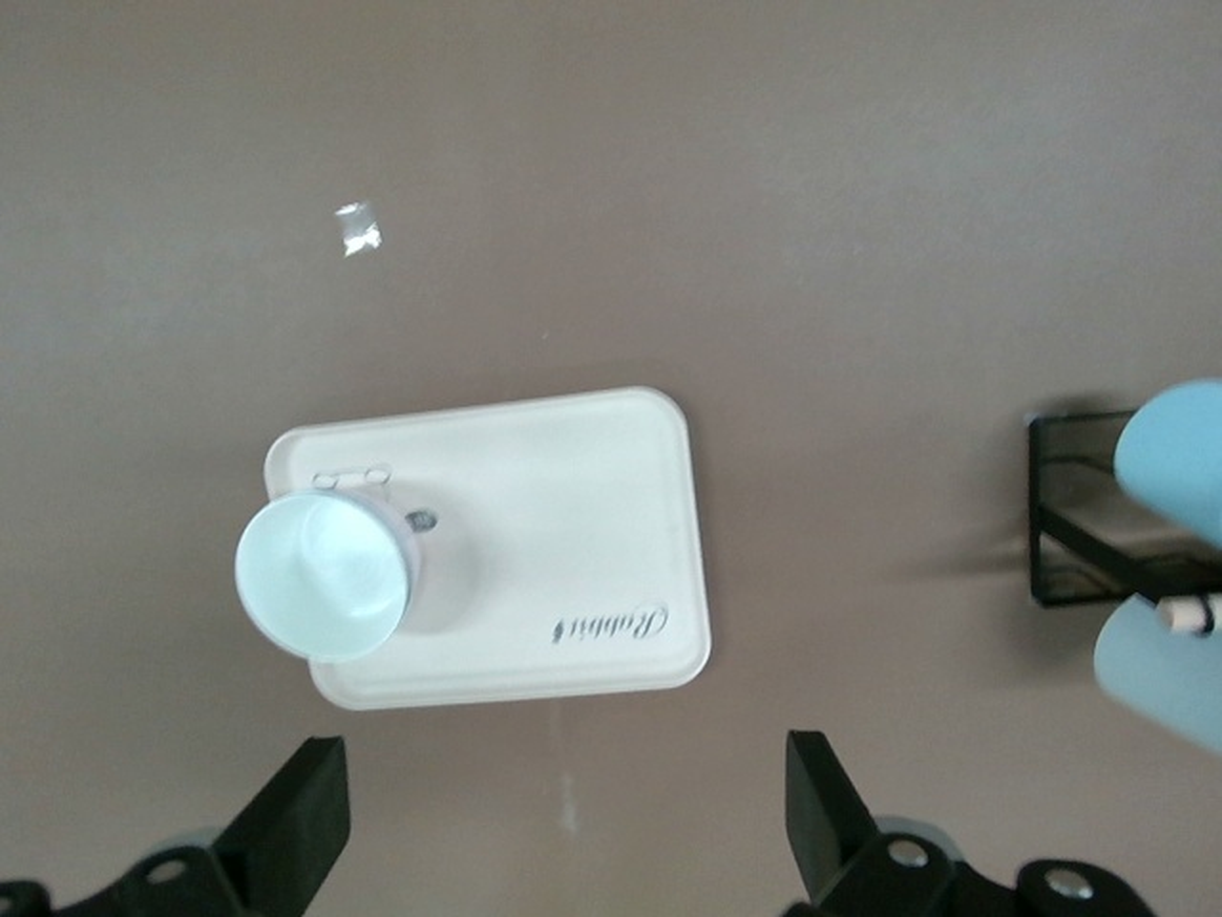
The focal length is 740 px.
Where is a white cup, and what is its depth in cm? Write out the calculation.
Location: (323, 572)
Opposite edges: (235, 575), (417, 575)
Apparent size = 417 − 235 = 182 px
True size ≈ 12.3 cm
Depth = focal length × true size ÷ apparent size = 740 × 12.3 ÷ 182 = 50.0 cm
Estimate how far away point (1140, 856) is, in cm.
54.5
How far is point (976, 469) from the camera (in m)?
0.49
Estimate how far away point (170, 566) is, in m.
0.57
